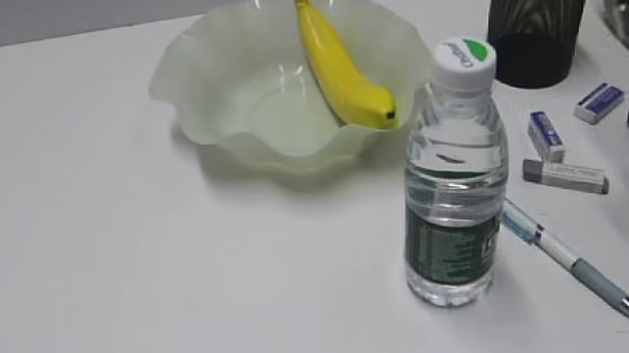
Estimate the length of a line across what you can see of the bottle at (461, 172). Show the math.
Actual size ≈ 5.4 cm
Edge pixels: (405, 172), (507, 172)
Apparent size = 507 - 405 = 102 px
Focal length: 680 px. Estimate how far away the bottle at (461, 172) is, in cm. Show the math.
Depth = focal length * actual size / apparent size = 680 * 5.4 / 102 = 36.0 cm
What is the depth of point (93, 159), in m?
0.53
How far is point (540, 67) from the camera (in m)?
0.59
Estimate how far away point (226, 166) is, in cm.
52.7
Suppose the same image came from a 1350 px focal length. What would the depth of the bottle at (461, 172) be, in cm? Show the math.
Depth = focal length * actual size / apparent size = 1350 * 5.4 / 102 = 71.5 cm
